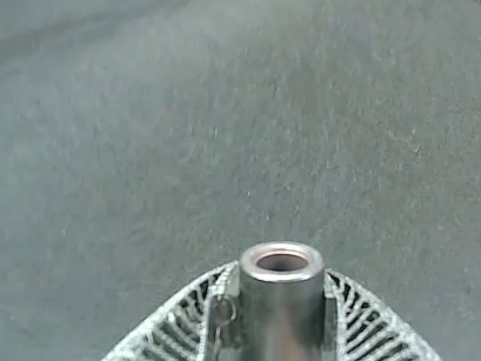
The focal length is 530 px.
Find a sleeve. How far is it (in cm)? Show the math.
Location: (281, 348)
Endpoints: (233, 328), (323, 331)
Size in pixels = √((323 − 233)² + (331 − 328)²) = 90 px
Actual size ≈ 2.1 cm
Depth = focal length × actual size ÷ size in pixels = 530 × 2.1 ÷ 90 = 12.4 cm
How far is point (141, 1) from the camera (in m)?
0.289
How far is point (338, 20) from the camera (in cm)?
34.4
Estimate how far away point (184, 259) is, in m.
0.224
